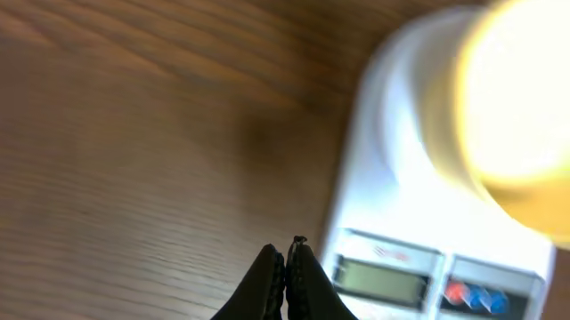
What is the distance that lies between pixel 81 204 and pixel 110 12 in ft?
0.404

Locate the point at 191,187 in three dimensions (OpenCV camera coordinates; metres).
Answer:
(-0.061, 0.017, 0.184)

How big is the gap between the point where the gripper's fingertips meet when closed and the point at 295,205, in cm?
9.8

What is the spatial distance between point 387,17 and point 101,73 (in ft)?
0.653

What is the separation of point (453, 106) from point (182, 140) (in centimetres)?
15.2

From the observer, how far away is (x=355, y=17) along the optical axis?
0.679 feet

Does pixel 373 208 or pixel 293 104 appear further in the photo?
pixel 293 104

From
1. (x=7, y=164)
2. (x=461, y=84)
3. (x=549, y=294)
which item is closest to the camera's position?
(x=461, y=84)

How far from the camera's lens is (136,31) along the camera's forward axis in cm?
18.5

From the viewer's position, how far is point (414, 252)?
0.179 metres

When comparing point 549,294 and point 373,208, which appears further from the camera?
point 549,294

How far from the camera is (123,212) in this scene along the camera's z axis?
0.178 metres

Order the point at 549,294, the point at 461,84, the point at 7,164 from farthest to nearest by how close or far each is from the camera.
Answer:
the point at 549,294 → the point at 7,164 → the point at 461,84

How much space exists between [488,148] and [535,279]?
102 millimetres

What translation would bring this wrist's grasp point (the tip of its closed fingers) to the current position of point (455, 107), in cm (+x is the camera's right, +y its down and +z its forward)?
(7.2, -5.6, 2.7)

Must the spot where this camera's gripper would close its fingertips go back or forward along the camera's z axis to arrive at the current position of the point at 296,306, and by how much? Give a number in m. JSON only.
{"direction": "back", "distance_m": 0.026}

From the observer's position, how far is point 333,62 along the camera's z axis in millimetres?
202

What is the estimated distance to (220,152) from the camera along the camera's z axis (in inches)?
7.41

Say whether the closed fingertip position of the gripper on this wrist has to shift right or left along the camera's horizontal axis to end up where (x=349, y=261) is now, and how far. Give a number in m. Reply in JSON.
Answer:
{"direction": "right", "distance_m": 0.039}

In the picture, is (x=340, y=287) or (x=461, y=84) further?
(x=340, y=287)

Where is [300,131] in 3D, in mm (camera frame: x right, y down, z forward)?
(9, -20, 196)

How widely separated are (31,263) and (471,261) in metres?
0.269

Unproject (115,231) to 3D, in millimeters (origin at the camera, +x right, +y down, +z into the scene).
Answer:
(-106, 44, 176)

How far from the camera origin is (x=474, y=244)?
7.23 inches

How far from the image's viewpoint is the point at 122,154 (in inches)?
7.08

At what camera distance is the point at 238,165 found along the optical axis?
189 millimetres

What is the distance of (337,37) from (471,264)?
0.576 ft
